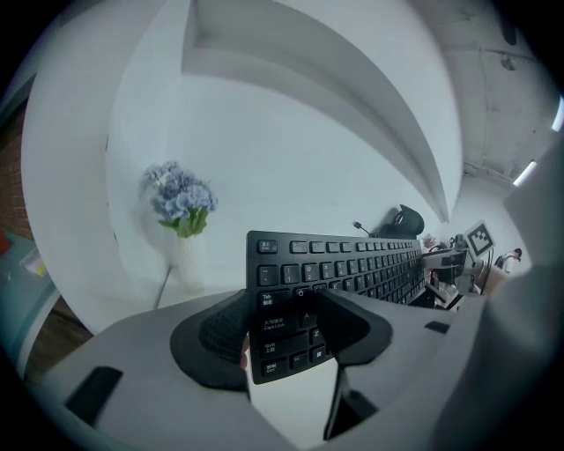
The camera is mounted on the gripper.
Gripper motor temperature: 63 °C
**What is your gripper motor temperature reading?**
My gripper motor temperature reads 63 °C.

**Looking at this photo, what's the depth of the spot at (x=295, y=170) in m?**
0.393 metres

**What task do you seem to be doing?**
I seem to be gripping and moving a black keyboard.

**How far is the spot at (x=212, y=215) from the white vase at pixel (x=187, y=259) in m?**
0.139 metres

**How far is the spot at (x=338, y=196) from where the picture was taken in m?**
0.500 metres

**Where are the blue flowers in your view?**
In the white vase

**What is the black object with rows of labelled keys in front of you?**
Keyboard

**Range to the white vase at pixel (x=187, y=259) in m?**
0.271 metres

